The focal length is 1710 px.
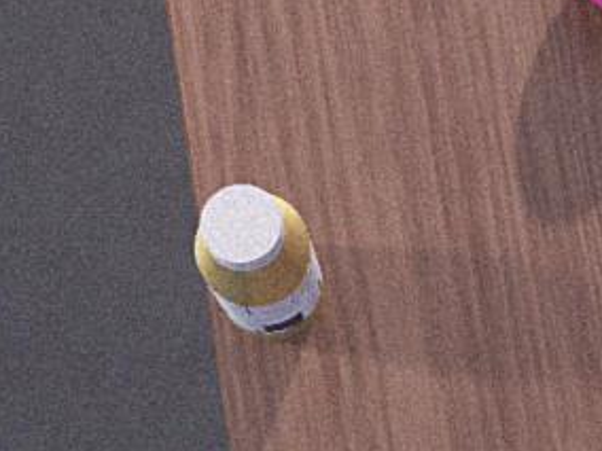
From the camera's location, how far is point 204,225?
64.5 cm

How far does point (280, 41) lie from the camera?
77.8 cm

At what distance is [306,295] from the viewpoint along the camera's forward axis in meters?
0.701

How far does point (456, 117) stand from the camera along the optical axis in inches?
29.94

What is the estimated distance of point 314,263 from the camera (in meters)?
0.700

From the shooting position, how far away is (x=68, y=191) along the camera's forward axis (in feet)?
5.472
